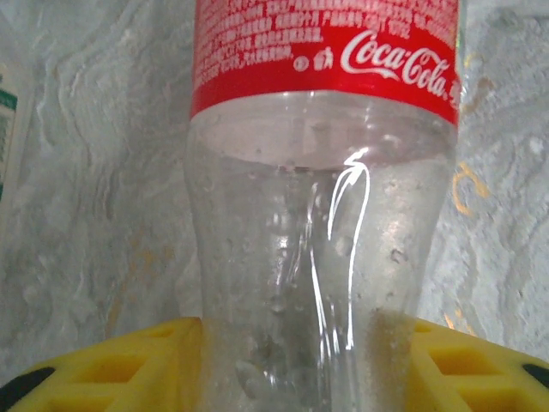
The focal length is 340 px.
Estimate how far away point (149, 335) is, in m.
0.077
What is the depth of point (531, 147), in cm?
12.1
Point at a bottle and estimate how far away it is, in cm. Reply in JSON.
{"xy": [321, 143], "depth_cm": 6.6}
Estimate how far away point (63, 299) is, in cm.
11.0
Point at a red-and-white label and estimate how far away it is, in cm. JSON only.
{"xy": [389, 49], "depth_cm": 6.3}
